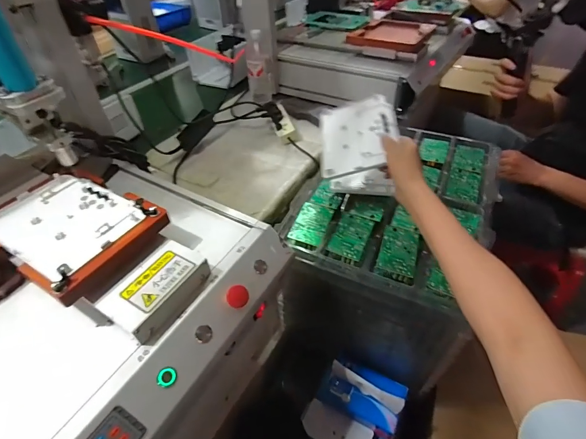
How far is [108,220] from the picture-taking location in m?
0.437

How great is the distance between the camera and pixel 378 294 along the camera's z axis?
574 mm

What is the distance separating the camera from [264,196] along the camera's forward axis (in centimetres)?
78.4

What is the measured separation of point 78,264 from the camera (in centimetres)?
38.3

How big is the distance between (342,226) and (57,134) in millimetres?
463

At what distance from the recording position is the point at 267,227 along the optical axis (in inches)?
20.05

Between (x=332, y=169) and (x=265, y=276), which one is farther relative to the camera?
(x=332, y=169)

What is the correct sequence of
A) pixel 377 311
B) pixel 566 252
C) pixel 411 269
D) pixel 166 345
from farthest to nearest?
pixel 566 252 → pixel 377 311 → pixel 411 269 → pixel 166 345

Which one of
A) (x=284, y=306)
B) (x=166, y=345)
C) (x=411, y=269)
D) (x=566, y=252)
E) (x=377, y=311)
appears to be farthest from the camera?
(x=566, y=252)

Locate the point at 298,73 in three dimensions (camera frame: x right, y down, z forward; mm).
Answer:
(17, -442, 1010)

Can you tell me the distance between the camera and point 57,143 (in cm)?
44.6

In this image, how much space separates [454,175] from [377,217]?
0.222m

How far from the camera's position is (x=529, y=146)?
1.032 metres

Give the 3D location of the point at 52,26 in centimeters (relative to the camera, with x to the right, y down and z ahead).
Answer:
(-37.1, -29.8, 51.3)

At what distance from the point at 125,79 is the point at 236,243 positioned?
4.148ft

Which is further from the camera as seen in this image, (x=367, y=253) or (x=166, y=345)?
(x=367, y=253)

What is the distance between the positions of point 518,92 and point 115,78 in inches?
56.00

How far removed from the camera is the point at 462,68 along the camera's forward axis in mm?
1441

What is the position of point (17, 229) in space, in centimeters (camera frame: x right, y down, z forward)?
(-35.6, 1.3, 42.9)

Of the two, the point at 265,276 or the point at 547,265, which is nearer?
the point at 265,276

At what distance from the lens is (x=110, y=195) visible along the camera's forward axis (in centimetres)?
46.9

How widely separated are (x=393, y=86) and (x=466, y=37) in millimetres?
517

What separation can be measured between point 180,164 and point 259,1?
19.66 inches
